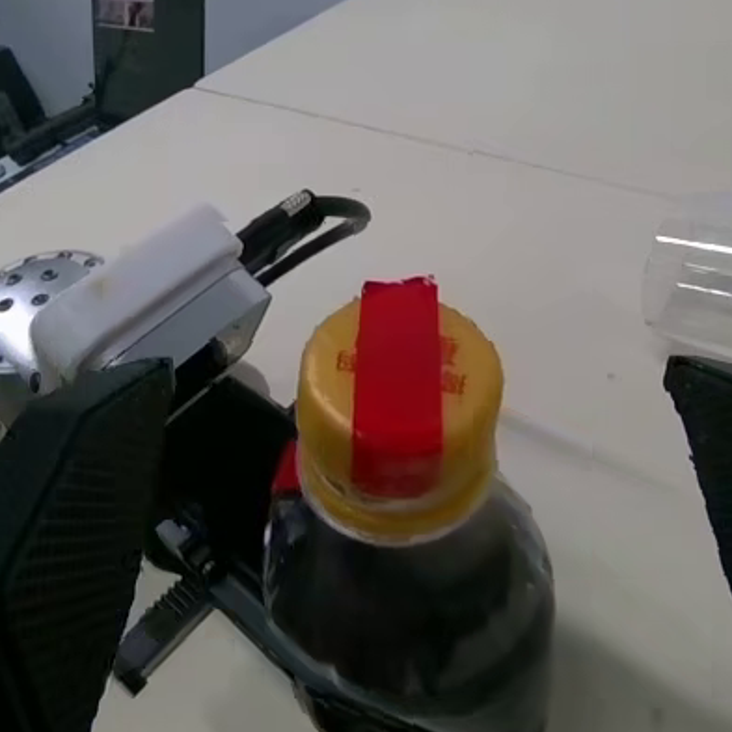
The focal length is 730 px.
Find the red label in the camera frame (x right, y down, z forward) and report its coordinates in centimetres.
(0.7, 0.6, 10.0)
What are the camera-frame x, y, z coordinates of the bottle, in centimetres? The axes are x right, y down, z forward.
(1.0, 4.1, 11.3)
